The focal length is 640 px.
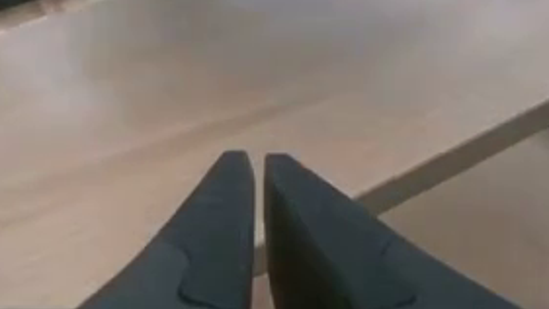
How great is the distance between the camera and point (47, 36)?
29.8cm

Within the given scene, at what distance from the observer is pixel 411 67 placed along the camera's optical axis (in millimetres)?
247

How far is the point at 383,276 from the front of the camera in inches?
2.61

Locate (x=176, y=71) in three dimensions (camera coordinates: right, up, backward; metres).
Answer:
(-0.041, 0.035, -0.261)

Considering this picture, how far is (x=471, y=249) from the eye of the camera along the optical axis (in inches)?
14.70

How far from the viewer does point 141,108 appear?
0.240 metres

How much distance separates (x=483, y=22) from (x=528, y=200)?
16.4 cm

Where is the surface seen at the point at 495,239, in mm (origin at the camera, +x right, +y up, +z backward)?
(121, -46, -377)

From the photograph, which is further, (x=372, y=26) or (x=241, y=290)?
(x=372, y=26)

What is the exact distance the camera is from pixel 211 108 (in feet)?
0.776

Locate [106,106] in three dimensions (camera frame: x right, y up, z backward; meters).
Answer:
(-0.066, 0.019, -0.243)

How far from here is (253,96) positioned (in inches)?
9.52

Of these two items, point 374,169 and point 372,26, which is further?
point 372,26

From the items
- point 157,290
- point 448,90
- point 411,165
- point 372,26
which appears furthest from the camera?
point 372,26

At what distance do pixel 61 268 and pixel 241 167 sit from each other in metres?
0.105

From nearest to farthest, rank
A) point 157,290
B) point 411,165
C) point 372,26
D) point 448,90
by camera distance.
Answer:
point 157,290
point 411,165
point 448,90
point 372,26

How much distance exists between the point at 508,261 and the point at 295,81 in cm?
18.6

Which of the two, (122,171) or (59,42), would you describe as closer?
(122,171)

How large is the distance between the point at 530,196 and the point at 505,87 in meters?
0.190

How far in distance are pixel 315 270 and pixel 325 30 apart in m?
0.214

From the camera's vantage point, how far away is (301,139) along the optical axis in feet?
0.716

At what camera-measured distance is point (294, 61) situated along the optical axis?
10.21 inches

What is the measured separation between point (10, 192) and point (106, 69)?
80mm
